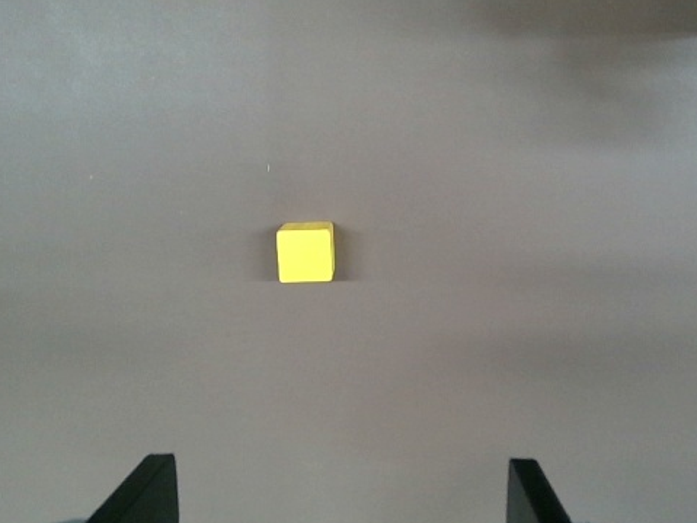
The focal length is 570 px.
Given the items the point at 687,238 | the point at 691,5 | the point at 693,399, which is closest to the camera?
the point at 691,5

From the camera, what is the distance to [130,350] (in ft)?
1.98

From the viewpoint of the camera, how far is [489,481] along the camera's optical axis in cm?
62.6

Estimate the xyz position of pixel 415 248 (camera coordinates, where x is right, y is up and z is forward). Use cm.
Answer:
(6.9, 1.3, 57.0)

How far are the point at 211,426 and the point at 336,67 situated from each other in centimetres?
39.7

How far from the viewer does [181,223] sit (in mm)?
572

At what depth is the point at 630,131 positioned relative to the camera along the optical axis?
1.761 ft

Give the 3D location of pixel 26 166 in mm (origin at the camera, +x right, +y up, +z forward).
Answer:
(-310, 91, 563)

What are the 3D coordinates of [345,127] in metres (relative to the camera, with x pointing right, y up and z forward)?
(-0.002, 0.129, 0.546)

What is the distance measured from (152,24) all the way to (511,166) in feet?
1.19

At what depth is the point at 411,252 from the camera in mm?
571

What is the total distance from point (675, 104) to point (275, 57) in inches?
15.34

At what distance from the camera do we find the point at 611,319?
580mm

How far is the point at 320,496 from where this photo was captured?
25.06 inches

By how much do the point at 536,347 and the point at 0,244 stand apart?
0.56m

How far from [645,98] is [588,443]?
373 mm

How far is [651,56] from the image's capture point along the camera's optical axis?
52.1 centimetres

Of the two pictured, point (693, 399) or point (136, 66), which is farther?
point (693, 399)

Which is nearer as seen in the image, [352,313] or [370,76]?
[370,76]

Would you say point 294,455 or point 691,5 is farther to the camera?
point 294,455

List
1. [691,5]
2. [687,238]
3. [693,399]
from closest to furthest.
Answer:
[691,5]
[687,238]
[693,399]

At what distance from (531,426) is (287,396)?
0.27 meters

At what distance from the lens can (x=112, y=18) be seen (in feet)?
1.74
